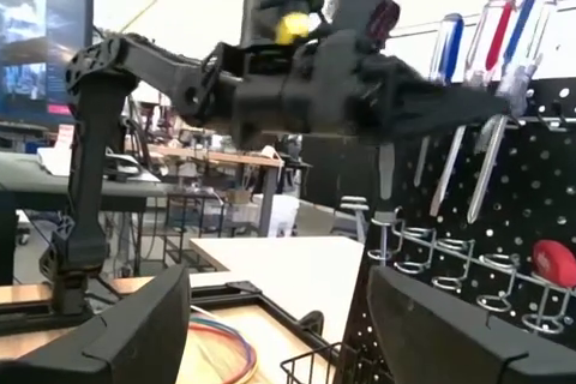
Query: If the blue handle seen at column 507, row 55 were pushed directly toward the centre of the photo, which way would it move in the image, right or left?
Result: left
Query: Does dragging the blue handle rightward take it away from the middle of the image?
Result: yes
